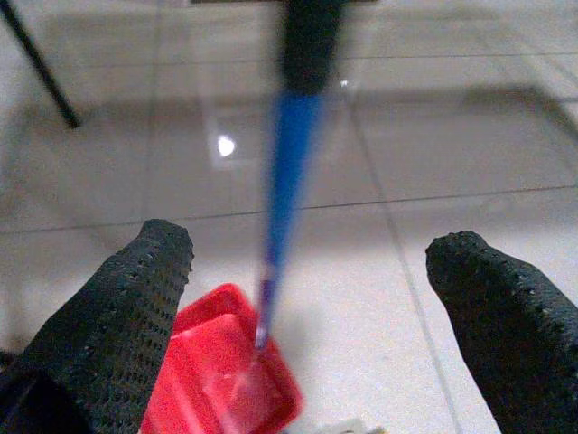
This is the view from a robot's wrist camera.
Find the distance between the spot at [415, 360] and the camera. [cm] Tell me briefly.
67.8 cm from the camera.
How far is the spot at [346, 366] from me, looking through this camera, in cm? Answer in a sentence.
It's roughly 66.6 cm from the lens.
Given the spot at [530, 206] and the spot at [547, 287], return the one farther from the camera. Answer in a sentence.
The spot at [530, 206] is the farther one.
